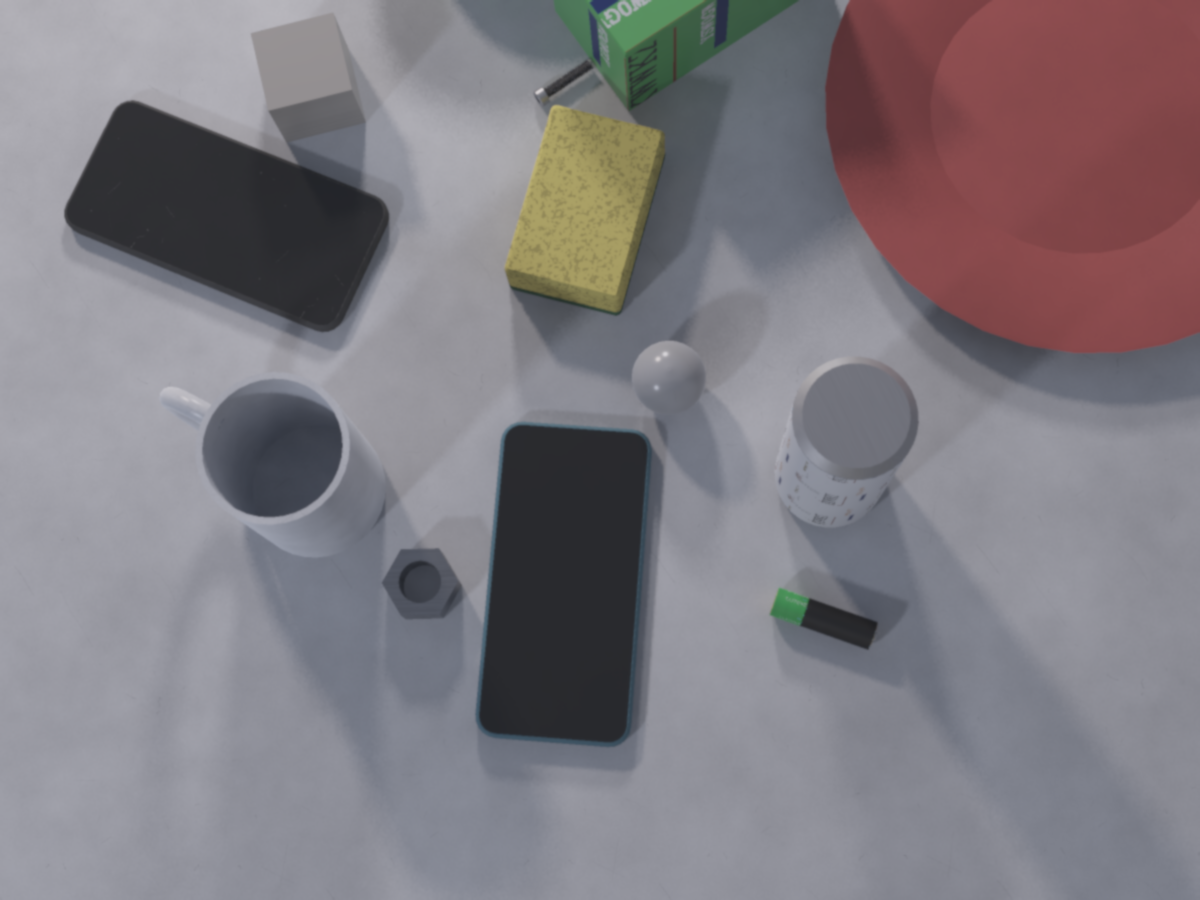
**Question:** I'm trying to figure out if the nut at pixel 403,569 or the can at pixel 844,440 is closer to the camera. Which?
**Answer:** The can.

**Question:** Estimate the distance that separates the bolt at pixel 561,83 and the nut at pixel 403,569. In mm, please. Roughly is fine.
**Answer:** About 263 millimeters.

**Question:** Find the depth of the battery at pixel 824,618. In mm, please. Roughly is fine.
**Answer:** About 845 millimeters.

**Question:** Judging from the image, how far is the battery at pixel 824,618 from the can at pixel 844,440, in mm? Roughly is fine.
**Answer:** About 134 millimeters.

